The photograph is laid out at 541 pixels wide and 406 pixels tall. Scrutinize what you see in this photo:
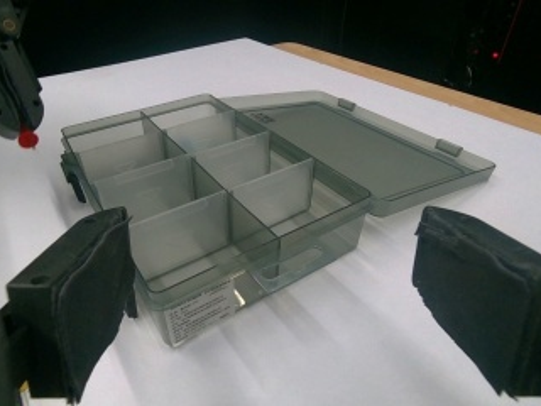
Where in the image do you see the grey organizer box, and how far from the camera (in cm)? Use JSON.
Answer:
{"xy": [237, 210], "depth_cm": 20.3}

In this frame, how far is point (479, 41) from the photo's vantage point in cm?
175.2

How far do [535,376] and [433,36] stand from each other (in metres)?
1.76

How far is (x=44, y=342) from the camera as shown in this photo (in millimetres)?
58

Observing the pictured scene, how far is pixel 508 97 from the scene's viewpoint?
1.67 m

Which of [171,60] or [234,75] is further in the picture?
[171,60]

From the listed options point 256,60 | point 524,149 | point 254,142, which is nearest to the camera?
point 254,142

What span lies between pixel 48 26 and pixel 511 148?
0.74 metres

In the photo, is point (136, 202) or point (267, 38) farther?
point (267, 38)

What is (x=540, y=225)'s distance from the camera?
254 millimetres

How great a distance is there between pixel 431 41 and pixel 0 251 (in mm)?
1728

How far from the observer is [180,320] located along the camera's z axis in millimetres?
162

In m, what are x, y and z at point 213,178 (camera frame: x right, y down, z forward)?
(-0.035, -0.015, 0.222)

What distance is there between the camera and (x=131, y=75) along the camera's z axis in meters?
0.50

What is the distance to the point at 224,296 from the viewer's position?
0.567 feet

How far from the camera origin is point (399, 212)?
0.26 meters

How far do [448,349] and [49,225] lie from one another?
250 mm

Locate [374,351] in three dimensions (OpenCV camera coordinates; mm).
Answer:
(48, 70, 177)
